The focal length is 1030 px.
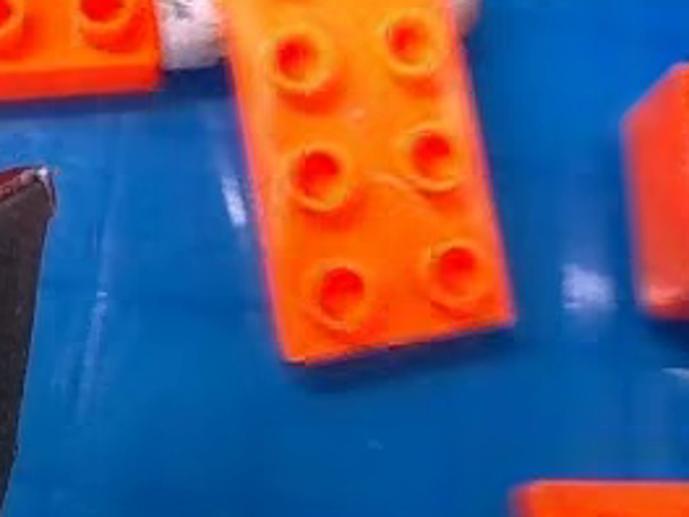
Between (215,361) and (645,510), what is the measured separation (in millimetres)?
60

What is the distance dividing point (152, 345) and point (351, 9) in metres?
0.06

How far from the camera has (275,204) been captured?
14.4 cm

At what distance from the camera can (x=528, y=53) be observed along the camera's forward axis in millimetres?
174

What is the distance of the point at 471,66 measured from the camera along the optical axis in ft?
0.56

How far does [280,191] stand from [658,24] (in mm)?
79

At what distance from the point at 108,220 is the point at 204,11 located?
0.04 meters

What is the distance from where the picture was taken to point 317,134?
0.15 m

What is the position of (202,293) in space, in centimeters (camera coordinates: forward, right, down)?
(14.9, -2.1, 0.5)

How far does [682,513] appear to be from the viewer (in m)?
0.14

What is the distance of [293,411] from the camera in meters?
0.15

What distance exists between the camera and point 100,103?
0.512 feet

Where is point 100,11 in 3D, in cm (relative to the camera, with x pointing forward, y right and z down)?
(15.3, -3.8, -3.8)

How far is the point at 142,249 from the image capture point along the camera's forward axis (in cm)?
15.0

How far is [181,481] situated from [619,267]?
0.240 ft

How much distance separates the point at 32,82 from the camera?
14.9 cm

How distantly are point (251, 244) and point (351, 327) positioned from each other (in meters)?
0.02

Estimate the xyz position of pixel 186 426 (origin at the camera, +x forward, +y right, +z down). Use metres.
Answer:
(0.143, -0.022, 0.023)
